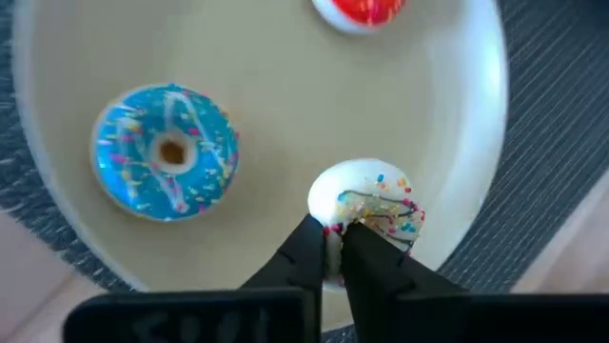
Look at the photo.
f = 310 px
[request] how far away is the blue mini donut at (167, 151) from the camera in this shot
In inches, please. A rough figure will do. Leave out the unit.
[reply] 4
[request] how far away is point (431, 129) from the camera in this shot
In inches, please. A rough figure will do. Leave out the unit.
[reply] 7
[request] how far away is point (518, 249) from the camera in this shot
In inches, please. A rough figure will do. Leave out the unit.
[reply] 9
